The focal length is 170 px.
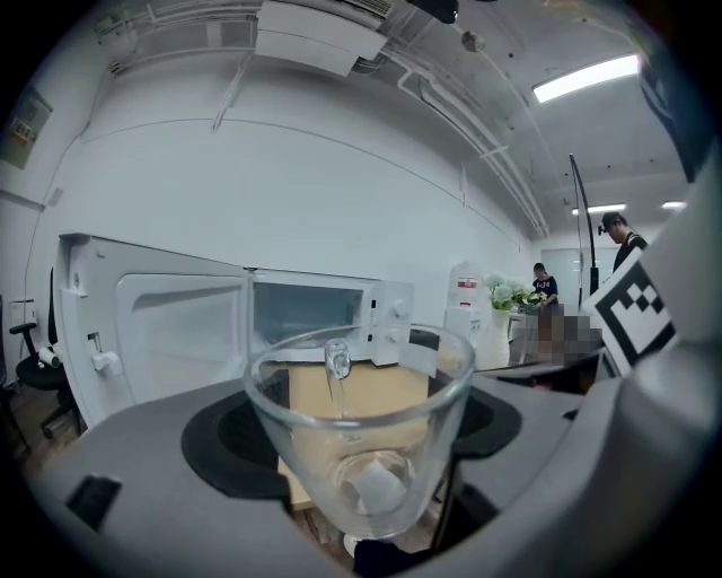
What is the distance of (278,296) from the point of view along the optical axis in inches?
24.52

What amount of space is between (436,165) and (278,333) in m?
2.302

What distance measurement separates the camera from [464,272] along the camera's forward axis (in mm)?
1637

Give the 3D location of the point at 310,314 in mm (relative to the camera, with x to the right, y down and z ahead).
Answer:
(-199, 102, 671)

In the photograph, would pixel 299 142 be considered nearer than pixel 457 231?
Yes

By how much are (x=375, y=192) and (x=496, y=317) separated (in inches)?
51.51

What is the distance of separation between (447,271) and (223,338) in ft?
6.338

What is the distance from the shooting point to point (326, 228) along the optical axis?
1160 mm

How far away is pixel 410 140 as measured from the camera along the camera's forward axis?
1.497 meters

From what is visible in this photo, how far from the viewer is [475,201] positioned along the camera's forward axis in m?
2.019

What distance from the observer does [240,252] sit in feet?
3.018

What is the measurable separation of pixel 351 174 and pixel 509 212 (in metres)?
3.446

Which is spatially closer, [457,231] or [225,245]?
[225,245]

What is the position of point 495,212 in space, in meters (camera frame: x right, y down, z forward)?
(2.326, -1.312, 2.321)

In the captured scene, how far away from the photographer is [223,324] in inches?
10.45

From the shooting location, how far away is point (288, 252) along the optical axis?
1052 mm

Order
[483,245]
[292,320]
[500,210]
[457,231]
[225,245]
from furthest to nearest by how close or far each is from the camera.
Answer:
[500,210], [483,245], [457,231], [225,245], [292,320]

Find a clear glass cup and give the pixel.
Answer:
(360,435)
